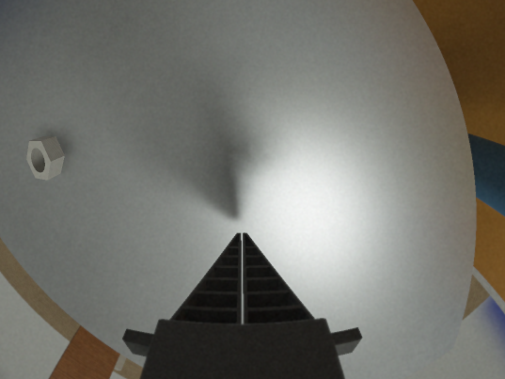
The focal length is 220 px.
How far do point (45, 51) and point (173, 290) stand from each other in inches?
9.43

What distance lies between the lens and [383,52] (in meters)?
0.107

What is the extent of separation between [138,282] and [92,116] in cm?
15.3

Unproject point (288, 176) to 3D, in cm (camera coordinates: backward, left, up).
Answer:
(-13.9, -2.3, 0.8)

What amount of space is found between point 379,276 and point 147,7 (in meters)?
0.282

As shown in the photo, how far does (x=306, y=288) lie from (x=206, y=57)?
0.190m

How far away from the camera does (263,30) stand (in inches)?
4.12

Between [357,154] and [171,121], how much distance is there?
0.119 m

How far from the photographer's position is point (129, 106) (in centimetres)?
12.0

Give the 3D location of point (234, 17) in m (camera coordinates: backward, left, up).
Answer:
(-0.101, 0.009, 0.098)

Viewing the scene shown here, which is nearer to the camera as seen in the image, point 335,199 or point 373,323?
point 335,199

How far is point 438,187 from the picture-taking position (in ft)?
0.468

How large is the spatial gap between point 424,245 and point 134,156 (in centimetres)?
25.7

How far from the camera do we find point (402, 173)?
13.8cm

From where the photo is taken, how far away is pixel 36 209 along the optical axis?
15.4cm

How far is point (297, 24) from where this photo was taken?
0.103 m

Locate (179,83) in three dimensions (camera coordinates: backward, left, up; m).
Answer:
(-0.116, 0.042, 0.062)

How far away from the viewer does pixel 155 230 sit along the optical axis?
0.514ft

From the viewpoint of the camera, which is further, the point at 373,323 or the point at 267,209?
the point at 373,323

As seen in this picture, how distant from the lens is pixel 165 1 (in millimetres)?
94
